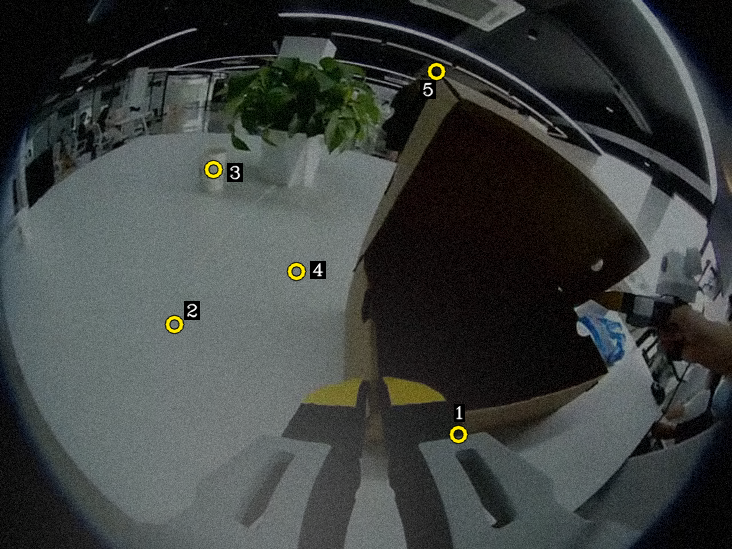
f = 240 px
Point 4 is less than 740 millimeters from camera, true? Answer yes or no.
yes

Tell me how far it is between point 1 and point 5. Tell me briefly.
Looks like 6899 millimeters.

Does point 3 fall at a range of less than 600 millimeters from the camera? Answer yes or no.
yes

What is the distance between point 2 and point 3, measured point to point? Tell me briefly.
Estimated: 340 millimeters.

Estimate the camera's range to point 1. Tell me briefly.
About 61 millimeters from the camera.

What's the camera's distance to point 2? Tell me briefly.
About 182 millimeters from the camera.

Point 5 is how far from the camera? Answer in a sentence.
I'd say 4397 millimeters.

